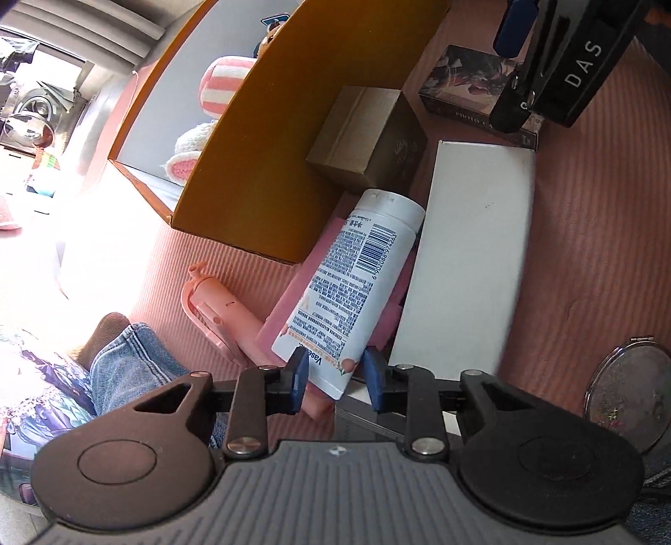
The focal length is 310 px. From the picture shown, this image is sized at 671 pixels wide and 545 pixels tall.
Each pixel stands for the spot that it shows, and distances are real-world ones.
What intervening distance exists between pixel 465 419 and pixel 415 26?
26.9 centimetres

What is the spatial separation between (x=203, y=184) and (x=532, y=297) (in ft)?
0.612

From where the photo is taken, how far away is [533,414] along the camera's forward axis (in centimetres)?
6.2

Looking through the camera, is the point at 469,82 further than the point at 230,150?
Yes

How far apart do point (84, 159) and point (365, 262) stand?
1.421 m

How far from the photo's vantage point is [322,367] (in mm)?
156

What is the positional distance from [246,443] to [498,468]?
54 millimetres

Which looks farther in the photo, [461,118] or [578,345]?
[461,118]

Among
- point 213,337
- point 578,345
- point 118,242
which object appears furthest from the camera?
point 118,242

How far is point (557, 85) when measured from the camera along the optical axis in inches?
2.98

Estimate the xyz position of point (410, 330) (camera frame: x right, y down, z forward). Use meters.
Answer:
(0.037, 0.026, 0.159)

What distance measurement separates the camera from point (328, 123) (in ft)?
0.582

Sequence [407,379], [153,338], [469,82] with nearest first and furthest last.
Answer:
[407,379], [469,82], [153,338]

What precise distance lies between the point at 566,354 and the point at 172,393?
18.7cm

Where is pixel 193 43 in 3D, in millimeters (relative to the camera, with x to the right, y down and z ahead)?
(-157, -255, 236)

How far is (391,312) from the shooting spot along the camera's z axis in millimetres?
165

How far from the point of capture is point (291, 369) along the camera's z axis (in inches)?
4.31

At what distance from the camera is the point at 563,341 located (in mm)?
140

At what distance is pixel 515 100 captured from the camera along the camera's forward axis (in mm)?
107

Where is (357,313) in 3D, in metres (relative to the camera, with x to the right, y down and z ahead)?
(0.009, 0.017, 0.158)

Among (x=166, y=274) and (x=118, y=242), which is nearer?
(x=166, y=274)

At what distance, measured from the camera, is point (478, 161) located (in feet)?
0.499

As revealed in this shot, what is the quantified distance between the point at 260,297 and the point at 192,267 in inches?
3.36
